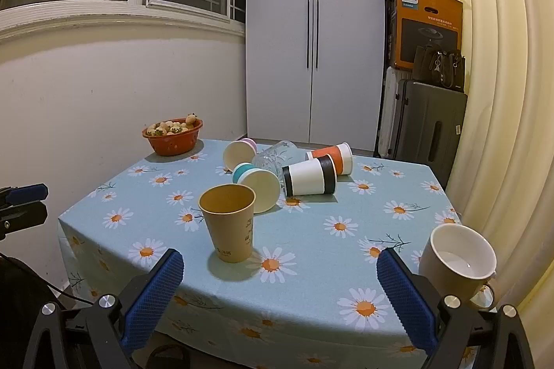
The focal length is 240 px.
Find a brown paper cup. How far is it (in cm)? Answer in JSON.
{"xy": [230, 196], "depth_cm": 31.3}
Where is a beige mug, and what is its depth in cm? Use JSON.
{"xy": [458, 261], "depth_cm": 25.3}
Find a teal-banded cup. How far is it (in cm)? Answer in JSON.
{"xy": [265, 182], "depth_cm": 39.0}
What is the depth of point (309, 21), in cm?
138.7
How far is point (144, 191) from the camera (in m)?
0.47
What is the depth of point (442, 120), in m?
1.00
